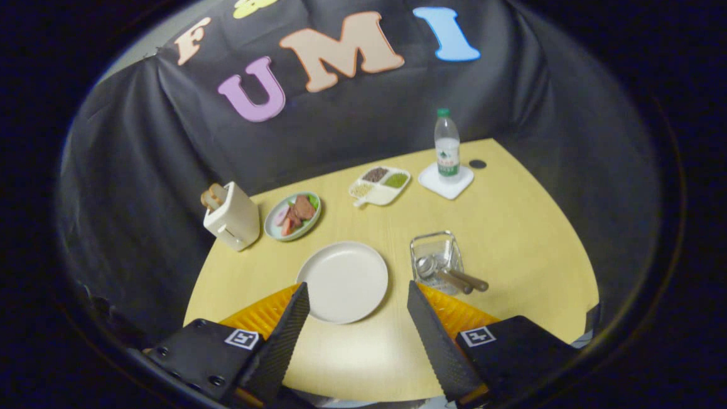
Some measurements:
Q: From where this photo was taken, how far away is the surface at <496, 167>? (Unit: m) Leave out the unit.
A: 0.522
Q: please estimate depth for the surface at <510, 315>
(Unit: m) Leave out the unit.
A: 0.226
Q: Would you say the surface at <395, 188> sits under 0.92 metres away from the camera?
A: yes
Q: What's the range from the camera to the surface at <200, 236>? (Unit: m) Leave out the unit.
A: 0.877
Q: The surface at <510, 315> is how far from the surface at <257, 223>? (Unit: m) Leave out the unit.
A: 0.765
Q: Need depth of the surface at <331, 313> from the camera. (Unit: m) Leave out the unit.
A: 0.345
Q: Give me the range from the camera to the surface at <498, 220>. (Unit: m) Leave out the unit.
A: 0.386
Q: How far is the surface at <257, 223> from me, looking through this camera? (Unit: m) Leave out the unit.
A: 0.654
